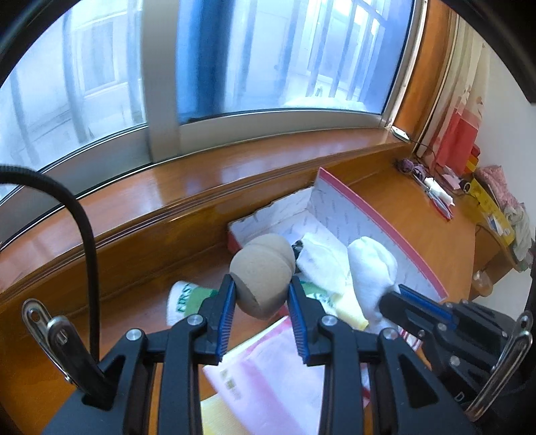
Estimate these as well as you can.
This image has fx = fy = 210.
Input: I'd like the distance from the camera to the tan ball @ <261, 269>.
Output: About 10.7 cm from the camera.
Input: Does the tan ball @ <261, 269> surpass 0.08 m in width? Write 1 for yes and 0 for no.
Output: 0
